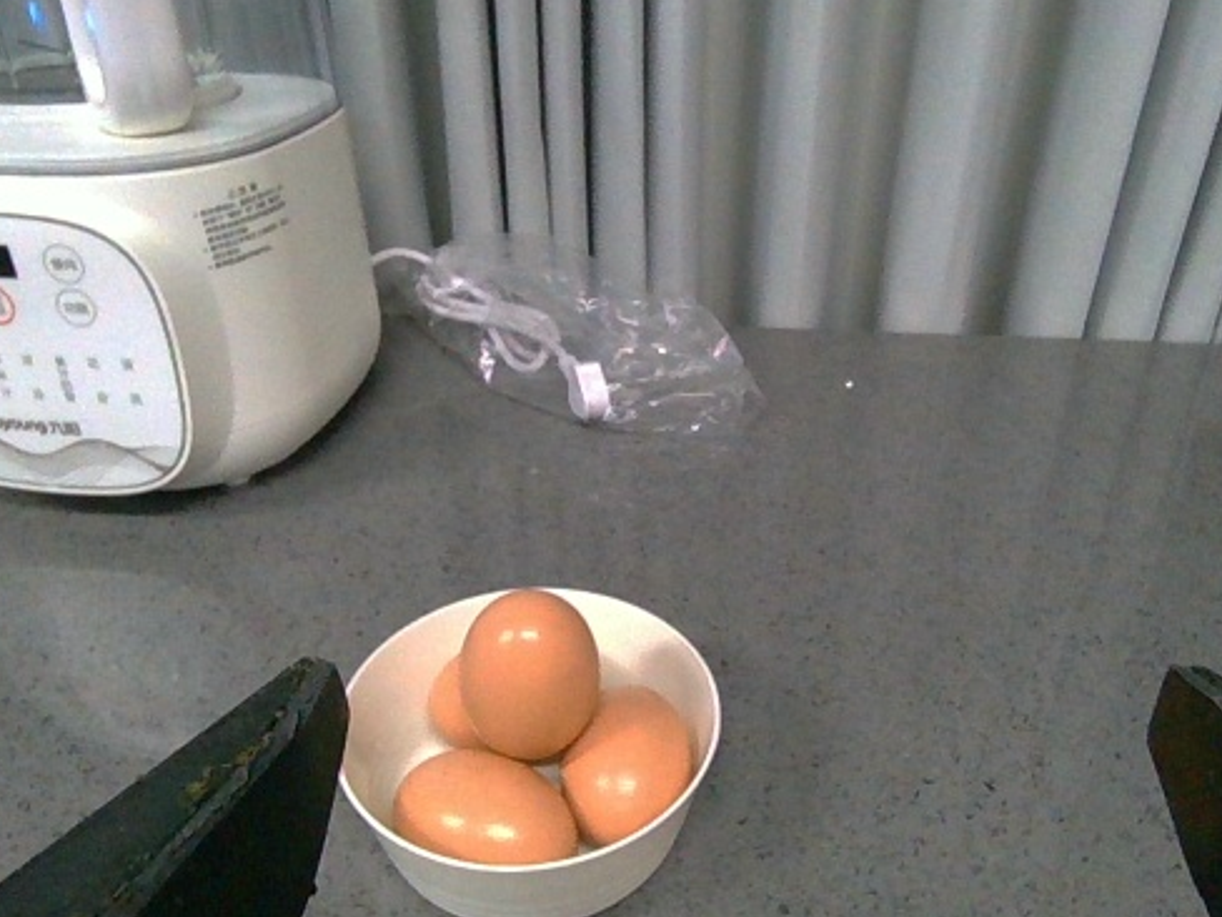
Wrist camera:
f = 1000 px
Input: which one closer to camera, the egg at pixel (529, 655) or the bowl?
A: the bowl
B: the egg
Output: B
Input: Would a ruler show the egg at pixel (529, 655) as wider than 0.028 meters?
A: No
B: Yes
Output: B
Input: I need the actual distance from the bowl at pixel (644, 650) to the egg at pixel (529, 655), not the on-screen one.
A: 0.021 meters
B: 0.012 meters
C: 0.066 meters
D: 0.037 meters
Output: C
